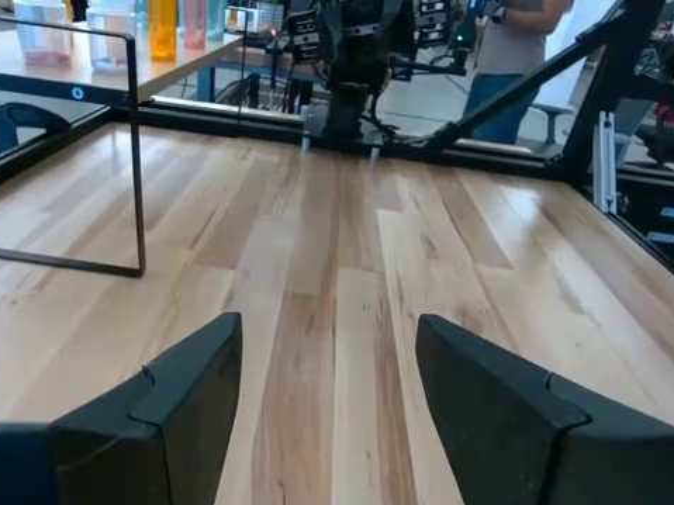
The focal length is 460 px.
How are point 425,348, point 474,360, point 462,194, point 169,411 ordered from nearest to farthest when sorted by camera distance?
point 169,411 < point 474,360 < point 425,348 < point 462,194

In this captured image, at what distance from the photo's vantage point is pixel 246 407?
0.275m

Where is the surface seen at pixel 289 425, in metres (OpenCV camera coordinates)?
(-0.029, 0.103, 0.268)

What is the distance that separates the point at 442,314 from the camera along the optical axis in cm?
39.5

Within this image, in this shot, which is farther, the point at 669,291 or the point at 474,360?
the point at 669,291

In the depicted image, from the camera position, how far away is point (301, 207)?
0.535 meters

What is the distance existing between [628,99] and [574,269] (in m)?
0.378

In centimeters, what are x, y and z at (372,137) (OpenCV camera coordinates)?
(5.4, -18.5, 74.0)

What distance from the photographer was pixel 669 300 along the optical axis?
0.478 m

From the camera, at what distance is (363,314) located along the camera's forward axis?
1.235 feet

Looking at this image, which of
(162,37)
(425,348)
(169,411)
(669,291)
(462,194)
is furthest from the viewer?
(462,194)

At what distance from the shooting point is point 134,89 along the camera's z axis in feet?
0.949

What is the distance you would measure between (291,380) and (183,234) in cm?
21.2

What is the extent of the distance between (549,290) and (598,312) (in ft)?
0.146

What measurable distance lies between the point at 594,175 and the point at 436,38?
33.8 cm

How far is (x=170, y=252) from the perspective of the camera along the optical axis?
40.6 centimetres

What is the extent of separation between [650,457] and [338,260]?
0.395m

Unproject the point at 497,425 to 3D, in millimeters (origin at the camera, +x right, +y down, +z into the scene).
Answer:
(25, 28, 75)

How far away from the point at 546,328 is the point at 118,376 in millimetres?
340

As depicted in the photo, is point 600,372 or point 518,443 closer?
point 518,443

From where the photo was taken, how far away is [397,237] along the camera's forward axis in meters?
0.507

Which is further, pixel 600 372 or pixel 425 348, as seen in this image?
pixel 600 372

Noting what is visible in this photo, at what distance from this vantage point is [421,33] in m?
0.554
